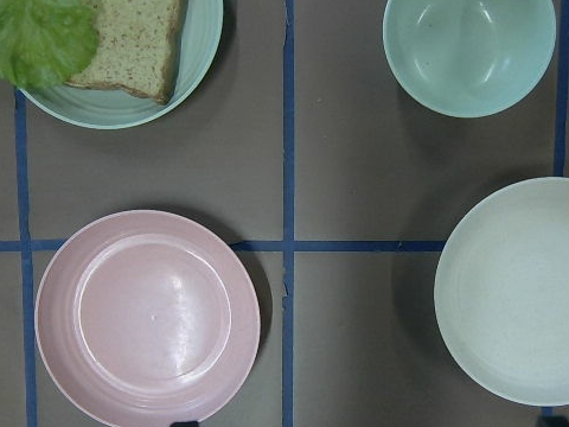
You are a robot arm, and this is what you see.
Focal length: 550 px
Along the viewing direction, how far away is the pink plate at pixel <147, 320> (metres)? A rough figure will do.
Its depth is about 0.52 metres.
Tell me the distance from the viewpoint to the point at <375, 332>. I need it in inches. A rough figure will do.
Around 20 inches.
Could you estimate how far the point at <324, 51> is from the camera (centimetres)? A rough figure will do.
50 centimetres.
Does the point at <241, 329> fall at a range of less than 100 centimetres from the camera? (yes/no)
yes
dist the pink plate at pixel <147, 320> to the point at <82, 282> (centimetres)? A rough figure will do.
Best guess: 7 centimetres.
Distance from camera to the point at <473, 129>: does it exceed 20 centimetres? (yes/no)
yes
